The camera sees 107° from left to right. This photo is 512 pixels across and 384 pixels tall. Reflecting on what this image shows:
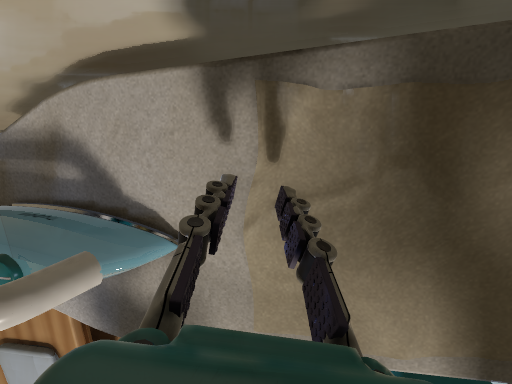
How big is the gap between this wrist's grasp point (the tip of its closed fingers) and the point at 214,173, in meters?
0.092

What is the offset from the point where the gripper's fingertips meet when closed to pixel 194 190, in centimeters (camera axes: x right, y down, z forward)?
(-7.5, -1.0, 7.9)

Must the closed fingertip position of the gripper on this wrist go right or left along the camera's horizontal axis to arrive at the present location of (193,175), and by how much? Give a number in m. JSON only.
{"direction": "left", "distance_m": 0.075}

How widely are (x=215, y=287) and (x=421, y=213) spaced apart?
253 millimetres

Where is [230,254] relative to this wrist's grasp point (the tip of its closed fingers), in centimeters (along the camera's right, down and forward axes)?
(-3.3, 7.0, 8.7)

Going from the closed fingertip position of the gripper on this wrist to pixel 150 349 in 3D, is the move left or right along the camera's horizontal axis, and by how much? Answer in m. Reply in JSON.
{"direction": "left", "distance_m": 0.020}

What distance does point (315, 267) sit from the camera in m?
0.087

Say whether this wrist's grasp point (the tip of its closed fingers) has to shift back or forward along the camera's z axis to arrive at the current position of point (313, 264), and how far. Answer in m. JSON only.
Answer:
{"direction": "back", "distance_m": 0.058}

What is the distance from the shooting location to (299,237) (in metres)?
0.101

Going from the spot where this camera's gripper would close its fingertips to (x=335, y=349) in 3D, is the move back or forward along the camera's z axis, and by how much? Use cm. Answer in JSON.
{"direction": "back", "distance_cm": 10.4}

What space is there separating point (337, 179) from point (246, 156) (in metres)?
0.102

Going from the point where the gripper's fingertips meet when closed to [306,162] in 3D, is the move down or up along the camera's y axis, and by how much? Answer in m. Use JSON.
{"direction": "up", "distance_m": 0.040}

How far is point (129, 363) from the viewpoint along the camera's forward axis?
3.2cm

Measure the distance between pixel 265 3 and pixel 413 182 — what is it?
0.813 feet

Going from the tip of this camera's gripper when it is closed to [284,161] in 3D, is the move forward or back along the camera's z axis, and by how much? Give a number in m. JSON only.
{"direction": "forward", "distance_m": 0.056}

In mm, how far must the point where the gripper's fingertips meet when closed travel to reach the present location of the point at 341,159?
109

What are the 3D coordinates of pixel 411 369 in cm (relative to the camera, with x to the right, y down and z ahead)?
(18.8, 21.5, 22.8)

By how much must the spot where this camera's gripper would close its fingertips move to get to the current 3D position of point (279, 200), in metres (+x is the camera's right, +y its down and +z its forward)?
(0.019, -0.001, 0.011)

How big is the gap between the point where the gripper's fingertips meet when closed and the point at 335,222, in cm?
10.9

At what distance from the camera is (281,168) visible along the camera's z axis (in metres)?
0.208
